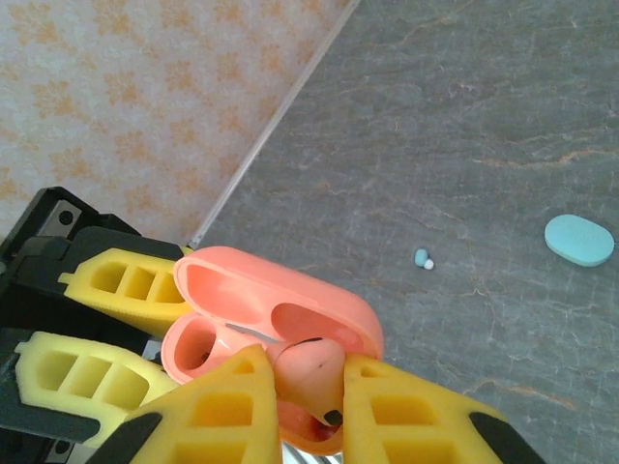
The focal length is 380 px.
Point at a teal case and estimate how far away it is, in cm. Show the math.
Position in the image: (579, 241)
Endpoints: (570, 261), (587, 219)
Span in pixels = sqrt((587 - 570)^2 + (261 - 219)^2) = 45 px
True span: about 4.5 cm
Distance from the camera = focal length * true span / span in pixels = 380 * 4.5 / 45 = 38.0 cm
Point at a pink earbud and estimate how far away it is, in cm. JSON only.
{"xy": [311, 371], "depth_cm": 8.1}
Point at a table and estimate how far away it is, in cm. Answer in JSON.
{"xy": [464, 116], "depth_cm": 50.8}
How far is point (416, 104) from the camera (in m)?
0.56
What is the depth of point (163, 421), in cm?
6.1
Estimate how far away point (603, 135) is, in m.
0.41
